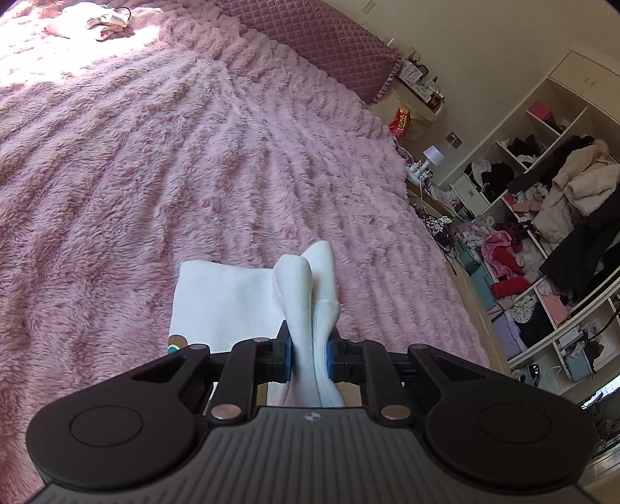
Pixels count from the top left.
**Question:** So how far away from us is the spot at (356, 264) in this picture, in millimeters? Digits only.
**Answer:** 518

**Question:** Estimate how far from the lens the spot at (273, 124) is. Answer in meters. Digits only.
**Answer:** 0.773

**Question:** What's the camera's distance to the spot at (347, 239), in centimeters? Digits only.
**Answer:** 57.2

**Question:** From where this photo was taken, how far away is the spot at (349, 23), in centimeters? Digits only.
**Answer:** 125.4

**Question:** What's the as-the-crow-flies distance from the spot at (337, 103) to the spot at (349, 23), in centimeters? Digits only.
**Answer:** 67.0

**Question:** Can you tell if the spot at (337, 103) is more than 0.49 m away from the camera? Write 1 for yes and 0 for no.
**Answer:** 1

